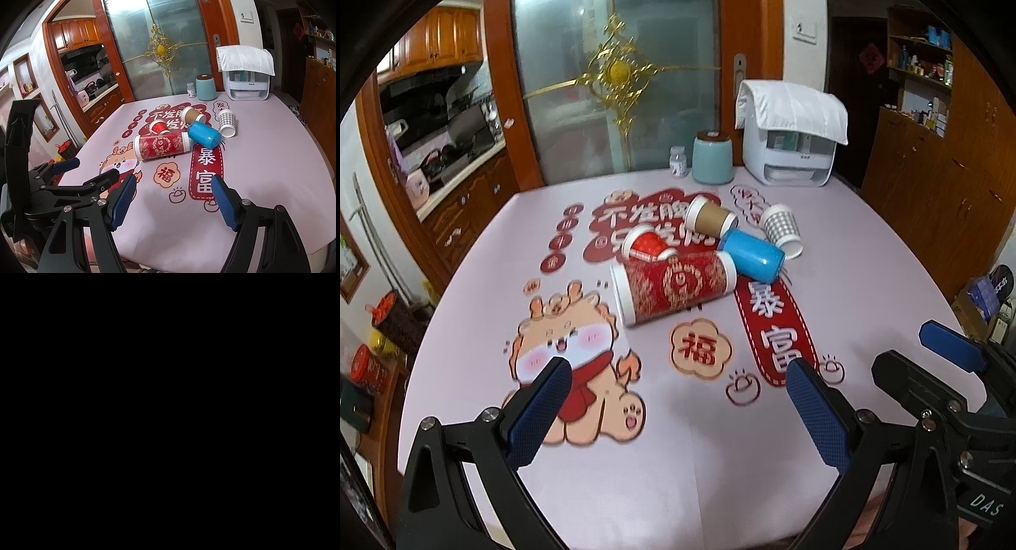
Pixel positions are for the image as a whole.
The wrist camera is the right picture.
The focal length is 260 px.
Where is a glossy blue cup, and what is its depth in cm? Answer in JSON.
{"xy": [751, 259], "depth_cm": 39.6}
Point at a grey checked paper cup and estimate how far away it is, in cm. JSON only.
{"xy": [781, 230], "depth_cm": 43.5}
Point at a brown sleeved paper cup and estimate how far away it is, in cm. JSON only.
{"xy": [712, 219], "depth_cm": 47.1}
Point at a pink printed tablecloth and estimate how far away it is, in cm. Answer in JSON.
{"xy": [868, 262], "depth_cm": 45.1}
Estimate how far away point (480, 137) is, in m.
1.379
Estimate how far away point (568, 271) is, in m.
0.462
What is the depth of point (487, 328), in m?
0.372
